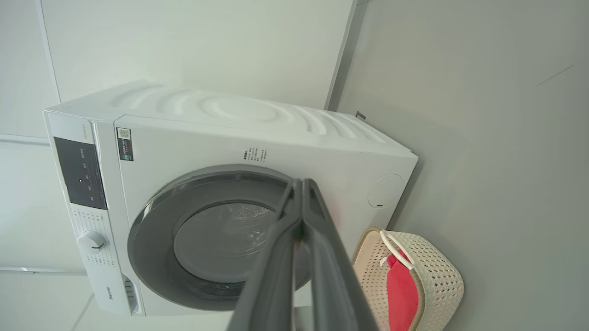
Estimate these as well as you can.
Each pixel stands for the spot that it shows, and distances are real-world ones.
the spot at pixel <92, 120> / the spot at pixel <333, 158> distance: 372 millimeters
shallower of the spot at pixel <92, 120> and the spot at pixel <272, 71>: The spot at pixel <92, 120>
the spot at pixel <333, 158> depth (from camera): 400 millimeters
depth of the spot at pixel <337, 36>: 873 millimeters
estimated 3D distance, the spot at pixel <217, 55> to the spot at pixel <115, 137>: 610 millimeters
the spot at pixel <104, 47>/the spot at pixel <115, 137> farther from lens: The spot at pixel <104, 47>
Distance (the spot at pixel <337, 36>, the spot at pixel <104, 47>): 832 millimeters
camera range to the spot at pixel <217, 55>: 819 millimeters
